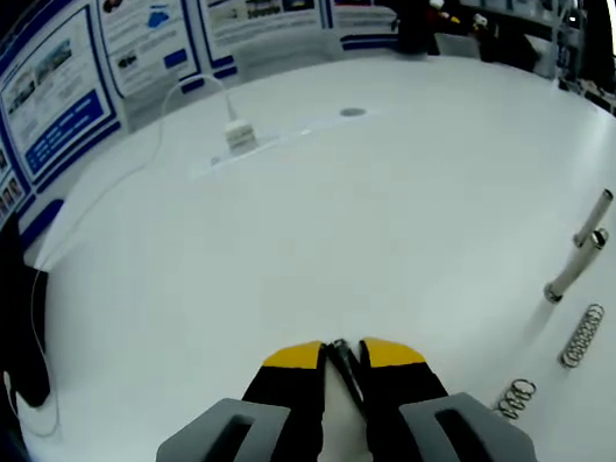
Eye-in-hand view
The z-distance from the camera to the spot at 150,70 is 49 inches.
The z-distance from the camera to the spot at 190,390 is 4 inches.
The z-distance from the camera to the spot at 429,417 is 2 inches.
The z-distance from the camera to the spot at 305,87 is 20 inches.
